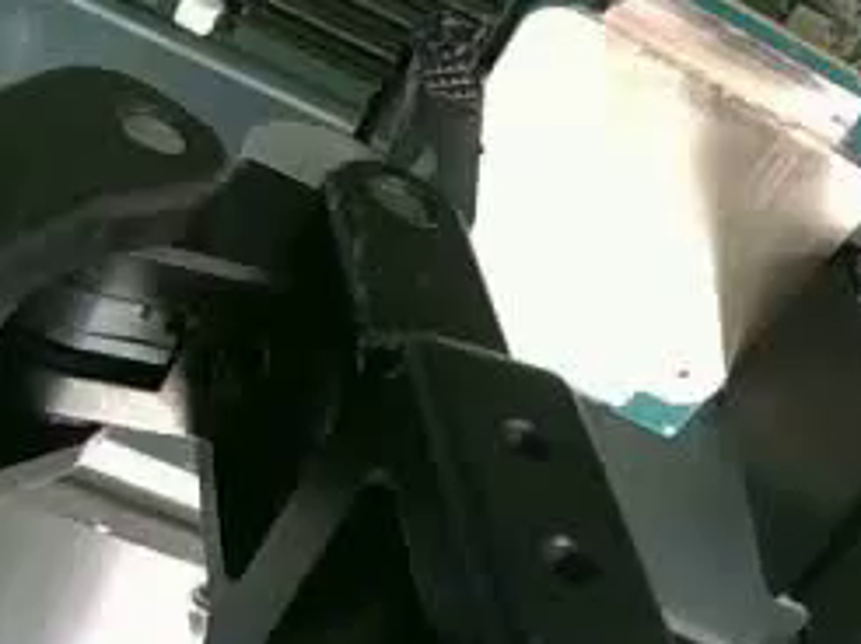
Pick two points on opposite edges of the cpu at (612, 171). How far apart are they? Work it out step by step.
True span ≈ 3.9 cm
Edges: (483, 97), (795, 277)
Span in pixels = √((795 - 483)² + (277 - 97)²) = 360 px
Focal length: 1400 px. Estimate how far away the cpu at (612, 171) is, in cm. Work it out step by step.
Distance from the camera = focal length · true span / span in pixels = 1400 · 3.9 / 360 = 15.2 cm
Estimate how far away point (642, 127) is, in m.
0.144
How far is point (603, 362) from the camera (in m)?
0.148
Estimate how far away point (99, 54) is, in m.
0.319
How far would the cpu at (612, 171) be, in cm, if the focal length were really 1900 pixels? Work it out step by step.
Distance from the camera = focal length · true span / span in pixels = 1900 · 3.9 / 360 = 20.6 cm
